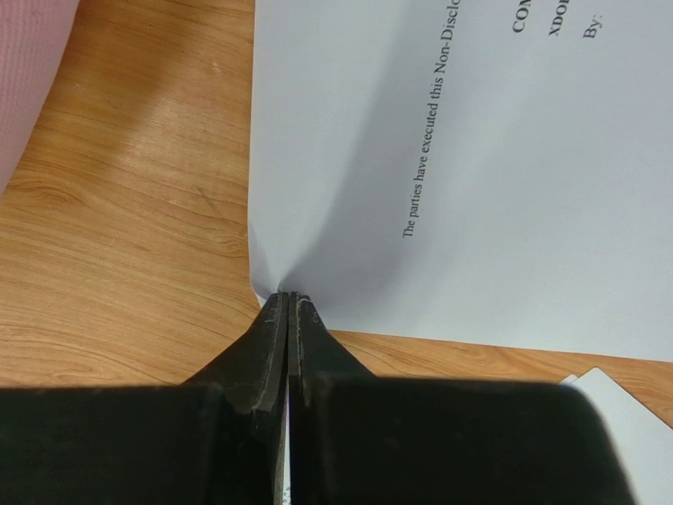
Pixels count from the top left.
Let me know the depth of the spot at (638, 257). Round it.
15 centimeters
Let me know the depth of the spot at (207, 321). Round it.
15 centimeters
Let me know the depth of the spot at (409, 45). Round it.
12 centimeters
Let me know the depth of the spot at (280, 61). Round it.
12 centimeters
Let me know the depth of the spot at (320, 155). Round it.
13 centimeters
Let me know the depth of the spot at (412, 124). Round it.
13 centimeters
